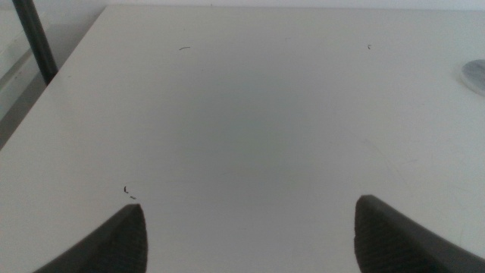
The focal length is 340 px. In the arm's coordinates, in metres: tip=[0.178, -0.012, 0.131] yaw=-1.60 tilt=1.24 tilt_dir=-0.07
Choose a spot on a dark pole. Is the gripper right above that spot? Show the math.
Dark pole: at (34, 42)
Where the gripper would land: below the image
Gap right in the image ≈ -0.222 m
Gap up in the image ≈ 0.288 m
Image right, in the arm's axes = (cos(yaw), sin(yaw)) = (cos(-1.60), sin(-1.60)) = (-0.029, -1.000)
Image up, in the arm's axes = (-sin(yaw), cos(yaw)) = (1.000, -0.029)
Move = gap right * image right + gap up * image up = -0.222 * (-0.029, -1.000) + 0.288 * (1.000, -0.029) = (0.294, 0.214) m
Goal = tip + move = (0.178, -0.012) + (0.294, 0.214) = (0.472, 0.202) m
Distance to move = sqrt(0.294^2 + 0.214^2) = 0.364 m
Lined up (within 0.02 m)? 0.364 >= 0.02, so no
